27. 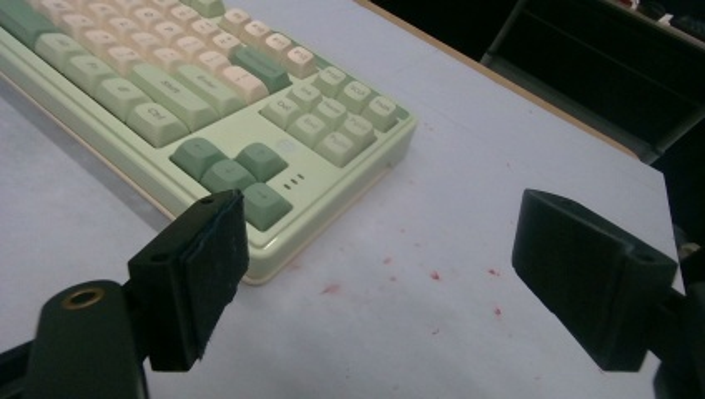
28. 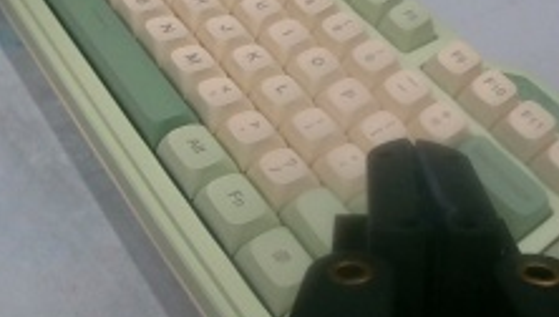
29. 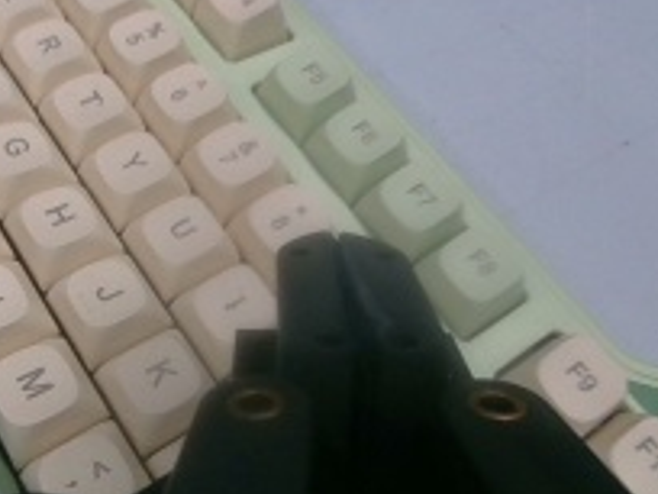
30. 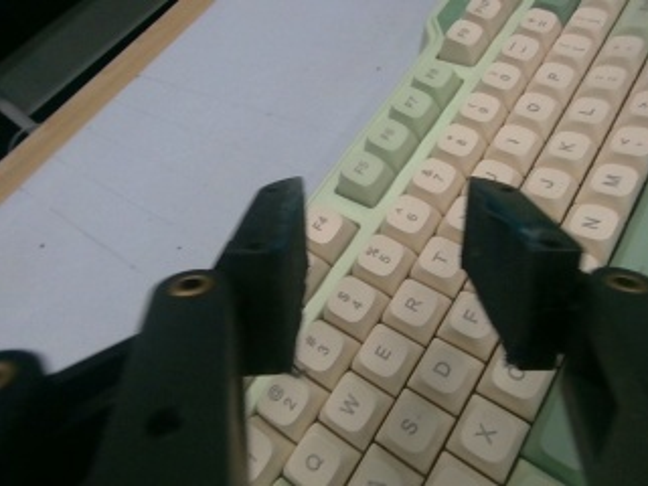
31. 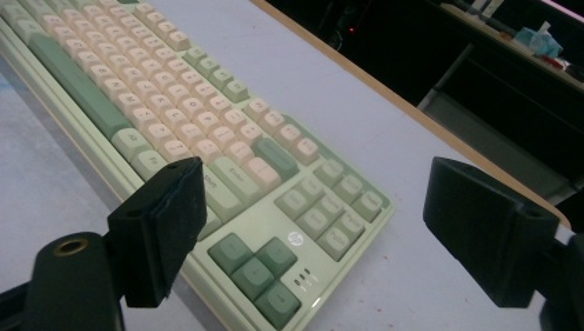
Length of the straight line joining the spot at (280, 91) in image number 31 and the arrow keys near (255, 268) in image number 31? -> About 24.6 centimeters
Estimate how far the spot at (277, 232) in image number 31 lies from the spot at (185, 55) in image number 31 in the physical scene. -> About 19.2 centimeters
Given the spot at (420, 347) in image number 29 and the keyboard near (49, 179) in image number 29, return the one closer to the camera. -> The spot at (420, 347) in image number 29
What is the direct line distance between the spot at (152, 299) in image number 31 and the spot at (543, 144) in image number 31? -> About 179.2 centimeters
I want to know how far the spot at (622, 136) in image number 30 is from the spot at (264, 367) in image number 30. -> About 14.8 centimeters
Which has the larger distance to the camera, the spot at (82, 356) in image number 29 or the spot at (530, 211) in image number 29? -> The spot at (530, 211) in image number 29
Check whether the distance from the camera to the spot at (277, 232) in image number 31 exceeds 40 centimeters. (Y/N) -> N
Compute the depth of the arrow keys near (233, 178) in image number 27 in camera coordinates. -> About 15.5 centimeters
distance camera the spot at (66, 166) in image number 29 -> About 14.1 centimeters
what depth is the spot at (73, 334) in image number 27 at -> About 5.3 centimeters
